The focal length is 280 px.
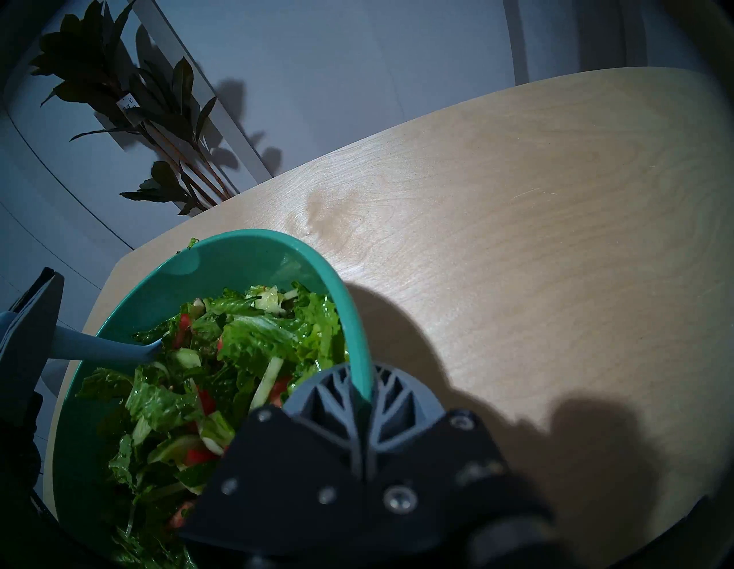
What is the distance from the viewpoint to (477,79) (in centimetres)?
111.8

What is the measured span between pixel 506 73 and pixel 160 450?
156.3 cm

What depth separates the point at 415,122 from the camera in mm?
334

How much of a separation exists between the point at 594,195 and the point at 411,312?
0.161 m

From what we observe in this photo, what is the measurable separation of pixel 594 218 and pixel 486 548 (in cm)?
21.1

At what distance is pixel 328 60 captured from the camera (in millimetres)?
1129

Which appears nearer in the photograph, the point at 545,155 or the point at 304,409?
the point at 304,409

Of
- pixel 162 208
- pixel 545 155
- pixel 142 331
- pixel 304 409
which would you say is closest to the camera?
pixel 304 409

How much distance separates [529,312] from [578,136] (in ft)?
0.629

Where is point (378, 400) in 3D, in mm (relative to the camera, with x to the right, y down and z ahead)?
(5, 35, 82)

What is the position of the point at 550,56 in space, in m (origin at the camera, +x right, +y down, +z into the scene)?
(0.925, -1.124, 1.101)

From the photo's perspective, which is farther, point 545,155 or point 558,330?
point 545,155

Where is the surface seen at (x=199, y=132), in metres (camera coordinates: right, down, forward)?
(-0.716, -0.664, 1.111)

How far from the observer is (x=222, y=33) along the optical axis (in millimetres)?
990

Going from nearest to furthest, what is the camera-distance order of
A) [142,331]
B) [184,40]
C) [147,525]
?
1. [147,525]
2. [142,331]
3. [184,40]

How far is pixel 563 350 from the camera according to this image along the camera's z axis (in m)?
0.137

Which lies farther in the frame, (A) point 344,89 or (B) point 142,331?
(A) point 344,89

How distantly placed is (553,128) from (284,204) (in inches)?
11.90

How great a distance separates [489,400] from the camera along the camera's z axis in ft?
0.457

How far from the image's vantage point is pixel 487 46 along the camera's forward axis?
3.263 feet

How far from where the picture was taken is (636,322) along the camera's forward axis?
0.417ft

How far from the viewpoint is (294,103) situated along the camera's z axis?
1.276 meters

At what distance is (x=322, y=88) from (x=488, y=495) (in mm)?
1538
